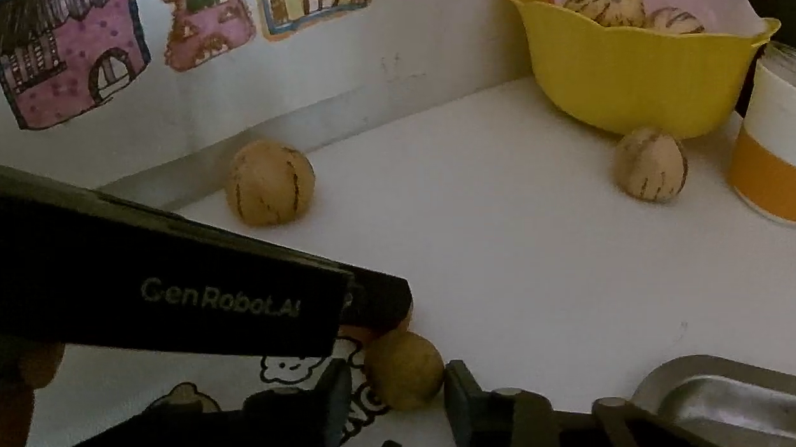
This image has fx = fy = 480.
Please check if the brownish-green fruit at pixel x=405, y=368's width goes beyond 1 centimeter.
yes
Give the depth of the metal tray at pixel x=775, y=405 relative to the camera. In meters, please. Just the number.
0.139
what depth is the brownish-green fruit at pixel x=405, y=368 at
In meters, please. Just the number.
0.152
